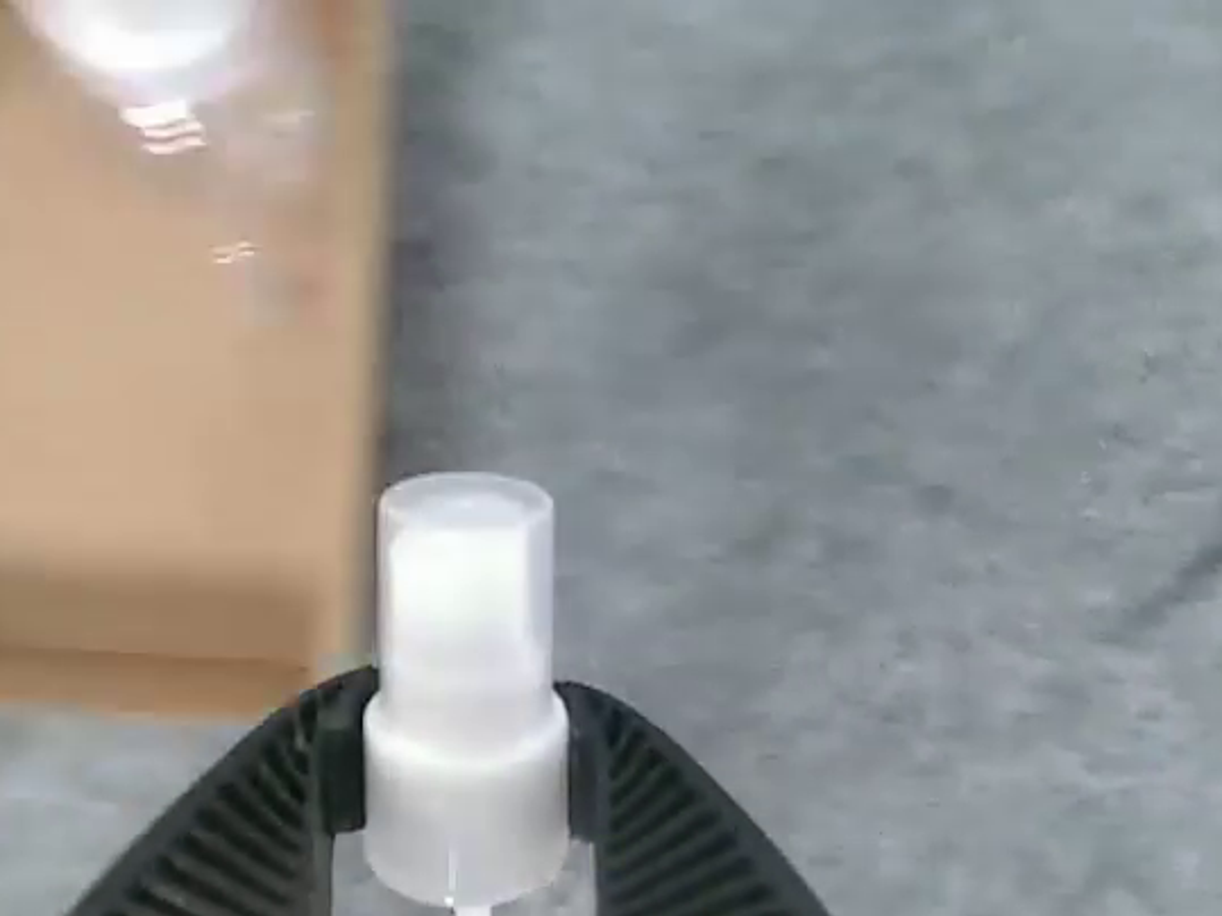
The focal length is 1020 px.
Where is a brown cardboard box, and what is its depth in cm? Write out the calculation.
Position in the image: (80, 486)
Edge pixels: (79, 701), (91, 105)
Apparent size = √((91 − 79)² + (701 − 105)²) = 596 px
Real size ≈ 13.8 cm
Depth = focal length × real size / apparent size = 1020 × 13.8 / 596 = 23.6 cm
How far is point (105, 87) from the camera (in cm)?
23.7
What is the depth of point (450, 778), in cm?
11.5
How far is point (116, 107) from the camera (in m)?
0.239
